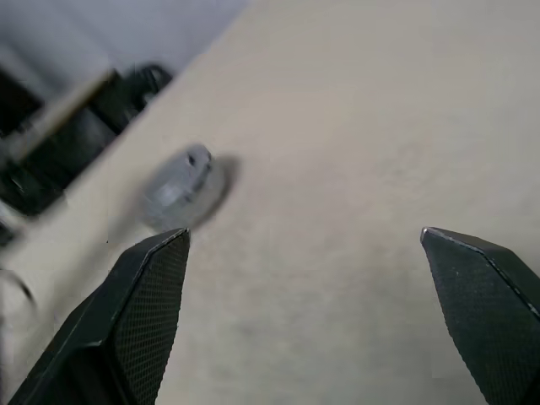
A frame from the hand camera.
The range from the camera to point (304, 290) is 0.189 m.
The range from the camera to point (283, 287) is 0.197 m.
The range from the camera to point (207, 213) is 0.288 m.
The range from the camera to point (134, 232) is 0.345 m.
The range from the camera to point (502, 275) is 0.066 m.
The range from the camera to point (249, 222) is 0.250 m.
